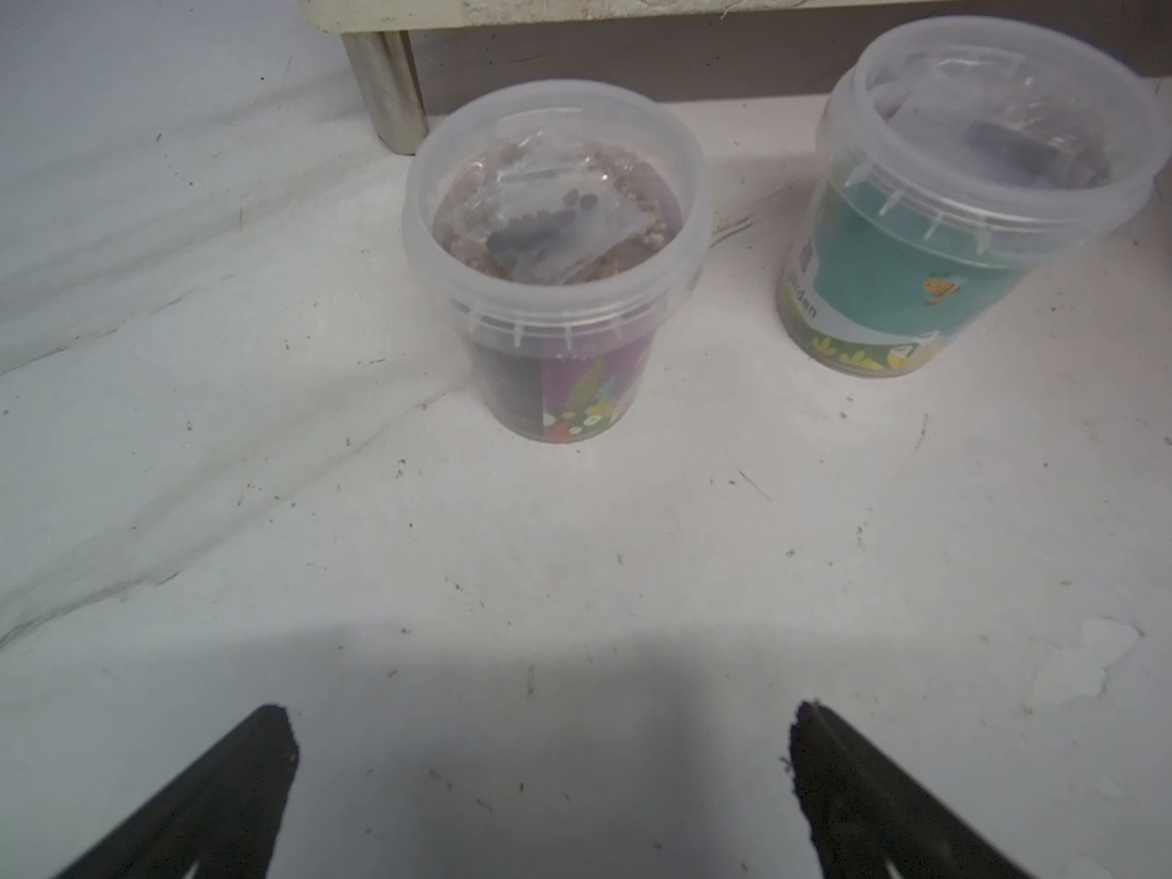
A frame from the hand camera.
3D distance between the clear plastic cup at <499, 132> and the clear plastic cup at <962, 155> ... 10.8 centimetres.
